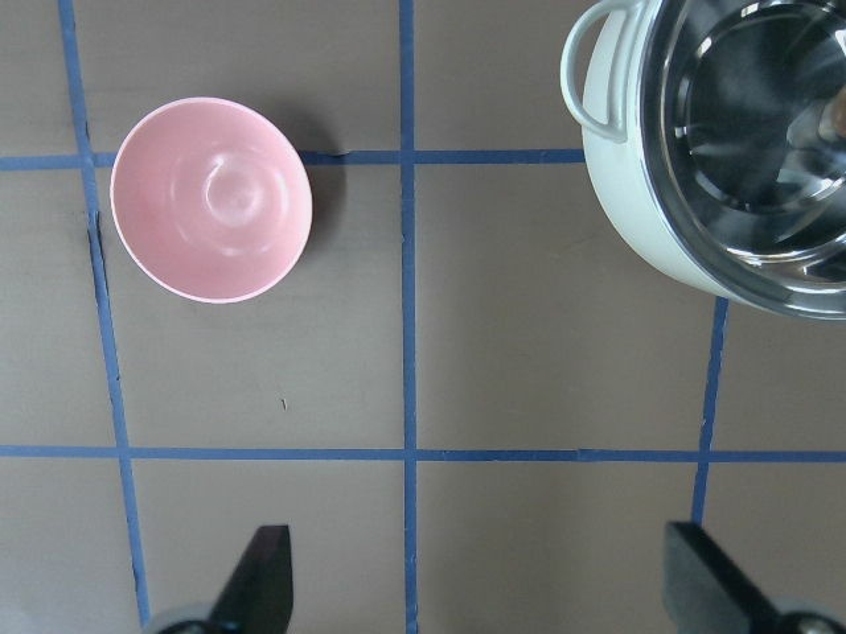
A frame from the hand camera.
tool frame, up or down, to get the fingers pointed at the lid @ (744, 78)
The gripper should go up.

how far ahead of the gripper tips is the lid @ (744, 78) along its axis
Something like 249 millimeters.

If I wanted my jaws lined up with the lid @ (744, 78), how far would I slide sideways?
It comes to 191 millimeters right.

